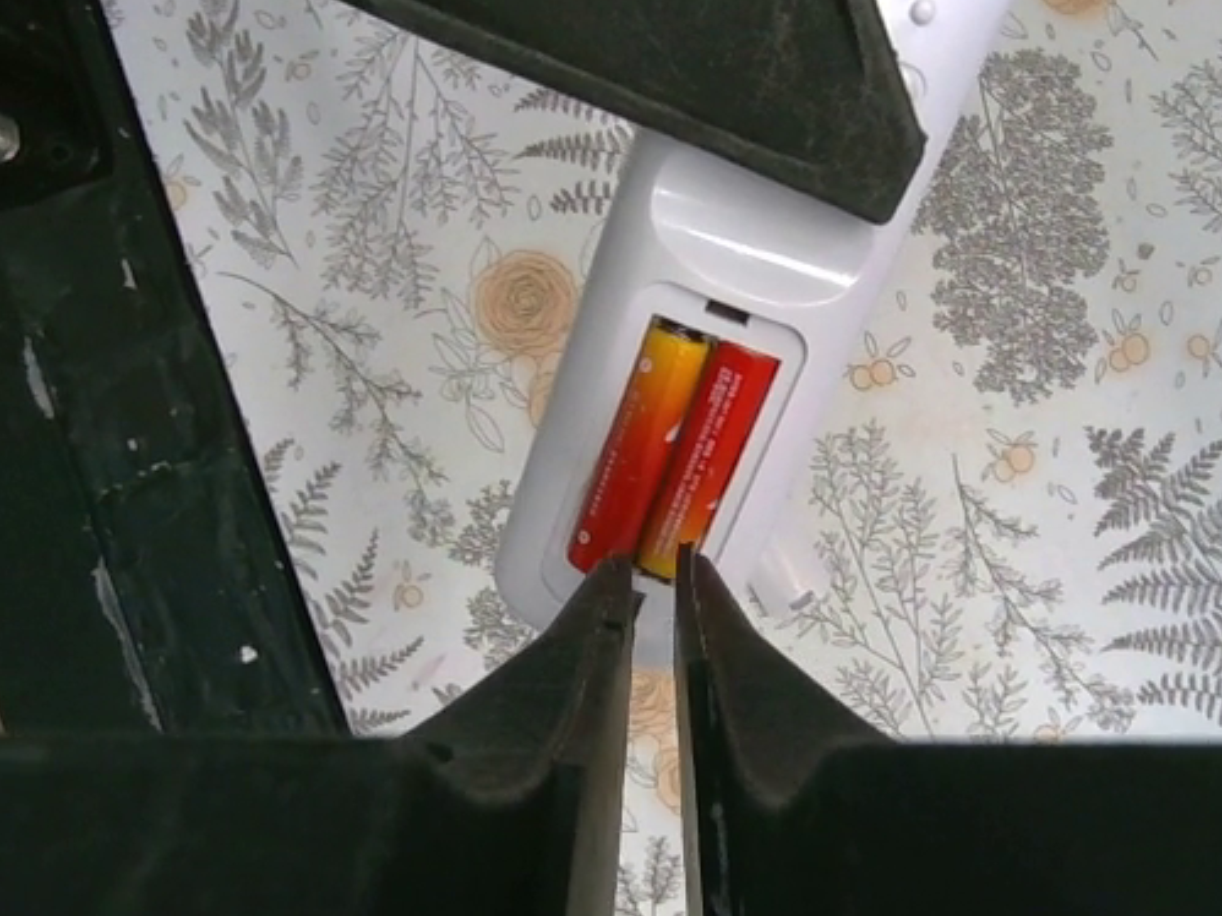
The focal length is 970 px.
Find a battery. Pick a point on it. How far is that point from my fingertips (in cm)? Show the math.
Where the fingertips would meet: pixel (653, 575), depth ≈ 14.9 cm
Battery: pixel (674, 353), depth ≈ 15.0 cm
Forward = object depth - fingertip depth = 15.0 - 14.9 = 0.1 cm
Right of the fingertips ≈ 0.3 cm
Down from the fingertips ≈ -3.4 cm
Distance = √(forward² + right² + down²) = √(0.1² + 0.3² + (-3.4)²) = 3.4 cm
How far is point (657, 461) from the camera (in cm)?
15.7
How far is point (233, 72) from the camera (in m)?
0.356
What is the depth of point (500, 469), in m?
0.357
